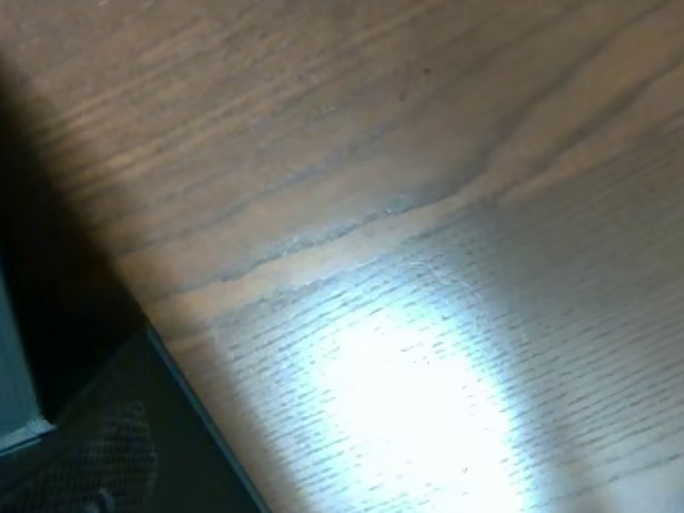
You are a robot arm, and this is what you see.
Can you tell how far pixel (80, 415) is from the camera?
23.3 centimeters
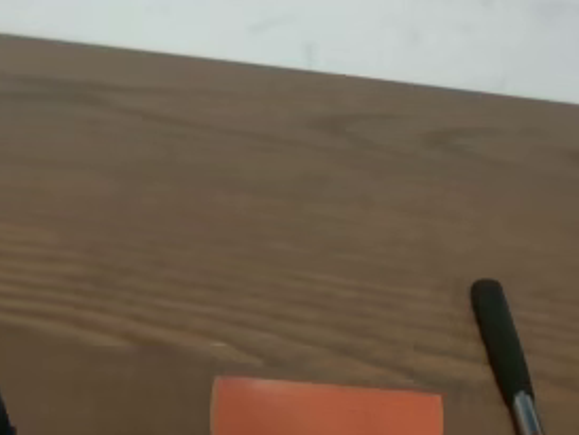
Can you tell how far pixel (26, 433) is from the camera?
29.4 centimeters
